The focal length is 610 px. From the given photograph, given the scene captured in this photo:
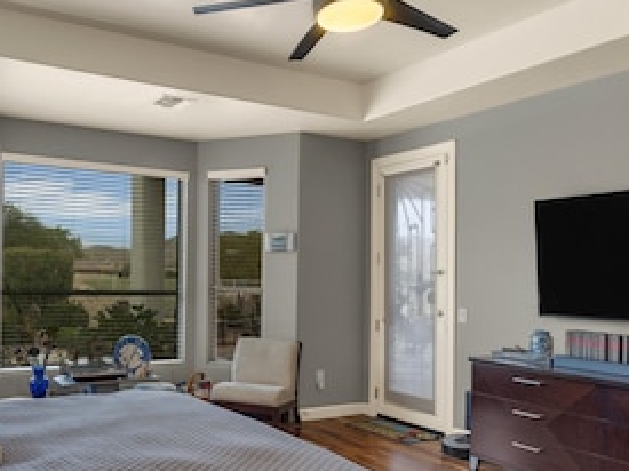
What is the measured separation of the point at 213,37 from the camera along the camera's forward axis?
13.6 feet

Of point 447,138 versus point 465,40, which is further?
point 447,138

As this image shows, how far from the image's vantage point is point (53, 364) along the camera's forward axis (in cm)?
486

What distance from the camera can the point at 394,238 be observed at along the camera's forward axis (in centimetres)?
574

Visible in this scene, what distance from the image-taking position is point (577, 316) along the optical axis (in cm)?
430

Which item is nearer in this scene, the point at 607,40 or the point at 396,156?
the point at 607,40

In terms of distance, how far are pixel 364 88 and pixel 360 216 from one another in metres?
1.20

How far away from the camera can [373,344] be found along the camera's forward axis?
18.9ft

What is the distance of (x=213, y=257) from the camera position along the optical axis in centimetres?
576

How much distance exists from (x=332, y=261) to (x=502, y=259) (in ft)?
4.83

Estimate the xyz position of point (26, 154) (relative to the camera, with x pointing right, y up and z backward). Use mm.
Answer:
(-2421, 678, -4850)

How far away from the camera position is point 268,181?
565 centimetres

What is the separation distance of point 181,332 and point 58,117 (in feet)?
7.35

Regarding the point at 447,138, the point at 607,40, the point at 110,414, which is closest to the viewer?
the point at 110,414

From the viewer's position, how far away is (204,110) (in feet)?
15.8

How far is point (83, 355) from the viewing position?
5080mm

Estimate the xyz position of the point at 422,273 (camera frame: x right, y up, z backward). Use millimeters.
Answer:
(857, -342, -5455)

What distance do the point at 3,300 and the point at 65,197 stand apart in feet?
3.42

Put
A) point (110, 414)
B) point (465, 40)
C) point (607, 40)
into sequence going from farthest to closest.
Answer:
point (465, 40) > point (607, 40) > point (110, 414)

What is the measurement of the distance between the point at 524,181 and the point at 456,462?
6.72 feet

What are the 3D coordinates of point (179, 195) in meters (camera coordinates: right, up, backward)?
(-1.33, 0.38, -5.80)

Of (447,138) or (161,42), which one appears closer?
(161,42)

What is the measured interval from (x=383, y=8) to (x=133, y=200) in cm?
351
